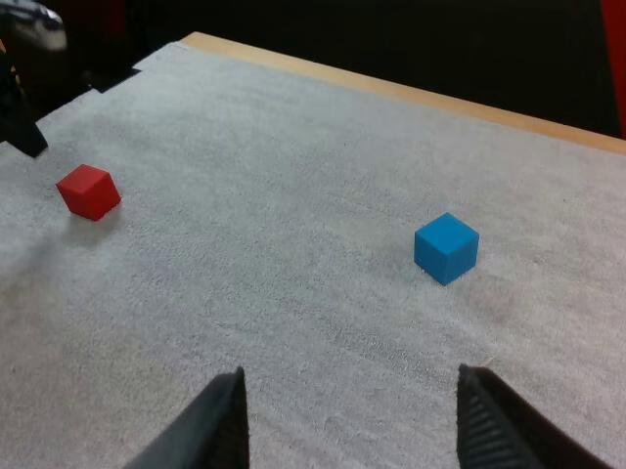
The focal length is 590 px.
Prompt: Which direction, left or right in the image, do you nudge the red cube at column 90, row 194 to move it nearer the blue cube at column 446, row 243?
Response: right

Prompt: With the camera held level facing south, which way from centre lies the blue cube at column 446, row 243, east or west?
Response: west

